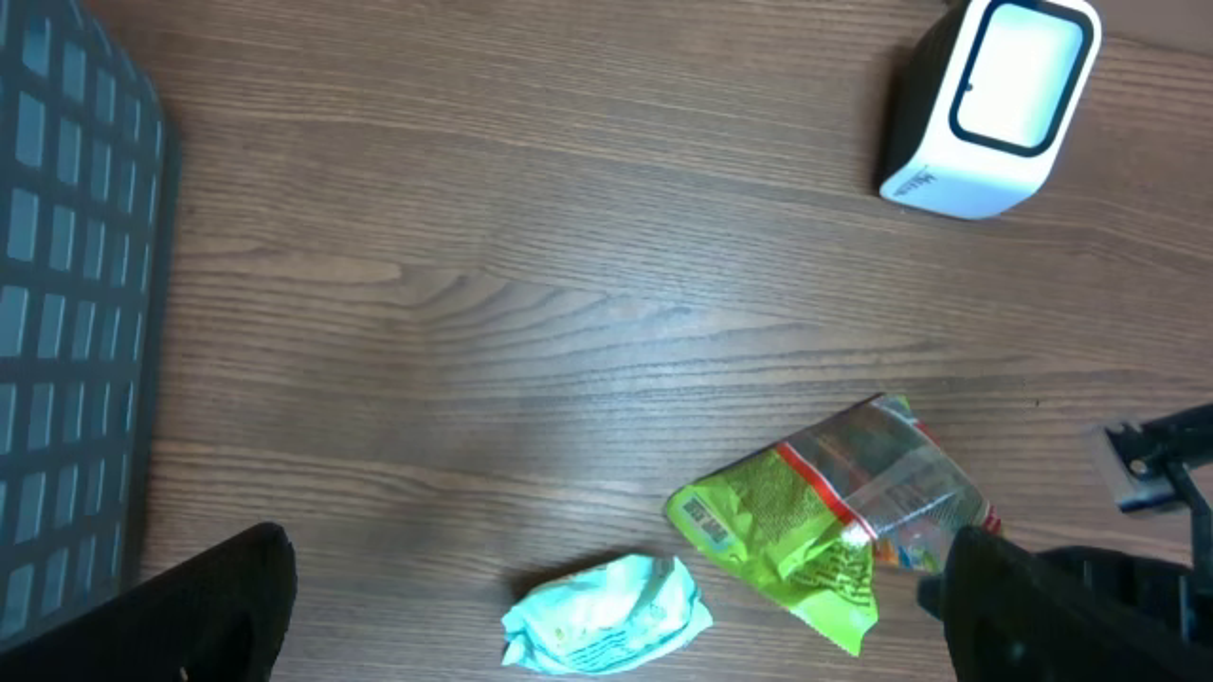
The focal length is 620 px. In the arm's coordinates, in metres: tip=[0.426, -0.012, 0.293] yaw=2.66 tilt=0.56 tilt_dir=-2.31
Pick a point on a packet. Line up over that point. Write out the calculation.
Packet: at (848, 499)
Where the gripper would land: (531, 435)
Error right in the image ≈ 0.194 m
Error up in the image ≈ -0.037 m
Image right, in the arm's axes = (cos(yaw), sin(yaw)) = (cos(2.66), sin(2.66)) = (-0.886, 0.463)
Image up, in the arm's axes = (-sin(yaw), cos(yaw)) = (-0.463, -0.886)
Move = error right × image right + error up × image up = 0.194 × (-0.886, 0.463) + (-0.037) × (-0.463, -0.886) = (-0.155, 0.123) m
Target = tip + move = (0.426, -0.012) + (-0.155, 0.123) = (0.271, 0.111) m
Length of the move = √((-0.155)² + 0.123²) = 0.198 m
Lined up to begin with (within 0.02 m)? 0.198 ≥ 0.02, so no
